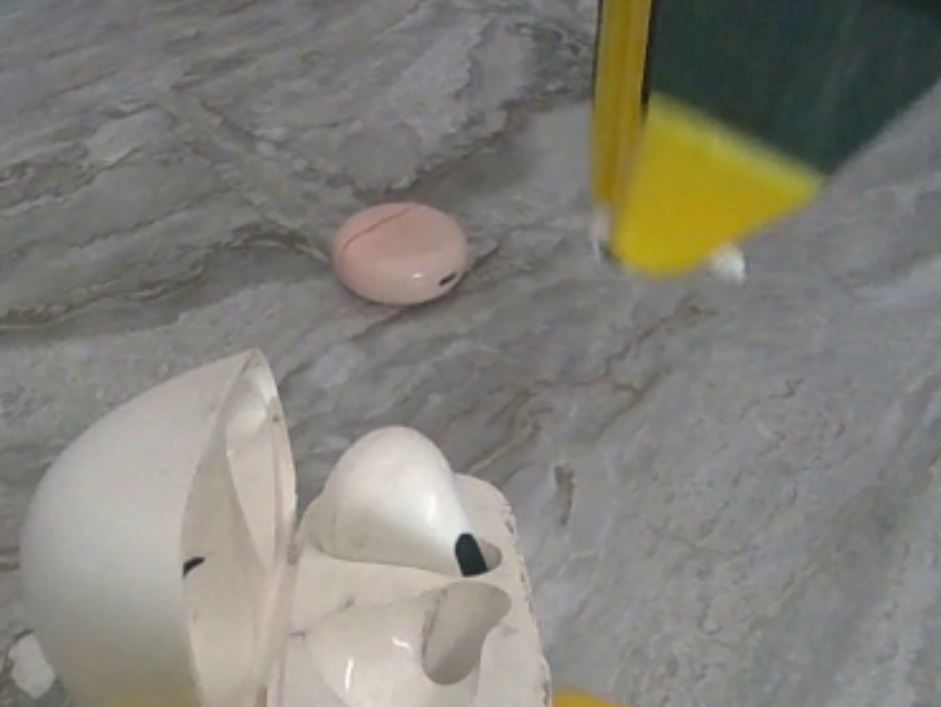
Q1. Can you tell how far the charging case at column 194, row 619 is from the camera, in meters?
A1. About 0.065 m

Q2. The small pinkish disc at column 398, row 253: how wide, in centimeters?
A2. About 4.9 cm

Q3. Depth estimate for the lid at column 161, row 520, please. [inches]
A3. About 2.6 in

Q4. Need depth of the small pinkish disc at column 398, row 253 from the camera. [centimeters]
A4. About 35.7 cm

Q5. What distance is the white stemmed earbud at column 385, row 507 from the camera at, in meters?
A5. About 0.084 m

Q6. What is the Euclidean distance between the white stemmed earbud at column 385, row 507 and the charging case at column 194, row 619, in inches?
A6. About 0.9 in

